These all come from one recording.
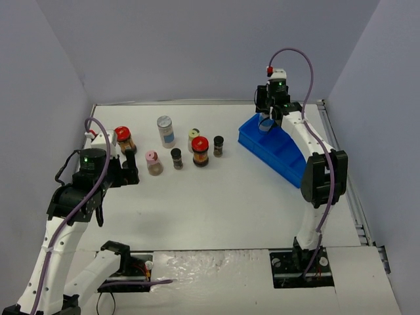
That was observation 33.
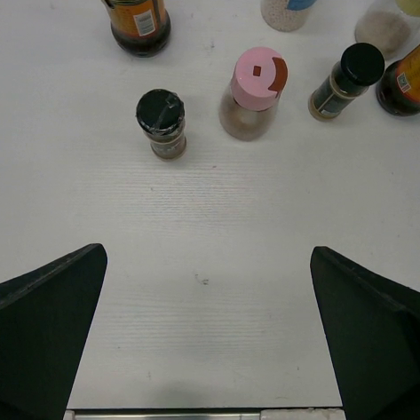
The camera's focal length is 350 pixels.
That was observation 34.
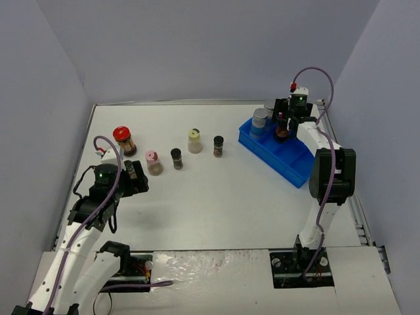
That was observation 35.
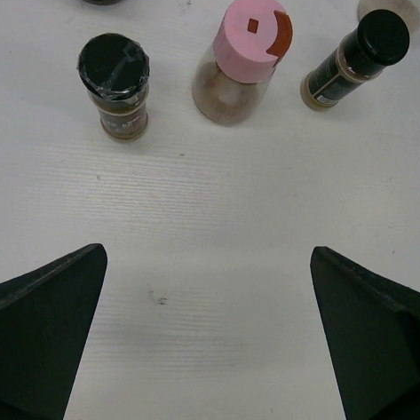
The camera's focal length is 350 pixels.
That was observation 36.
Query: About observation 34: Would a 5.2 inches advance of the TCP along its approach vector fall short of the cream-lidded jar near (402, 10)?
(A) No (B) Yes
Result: B
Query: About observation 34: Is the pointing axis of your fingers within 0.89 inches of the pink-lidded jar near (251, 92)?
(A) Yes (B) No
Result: B
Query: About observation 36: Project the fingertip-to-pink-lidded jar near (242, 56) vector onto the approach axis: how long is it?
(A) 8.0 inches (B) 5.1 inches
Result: B
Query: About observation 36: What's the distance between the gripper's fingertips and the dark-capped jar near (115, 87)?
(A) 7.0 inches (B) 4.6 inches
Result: B
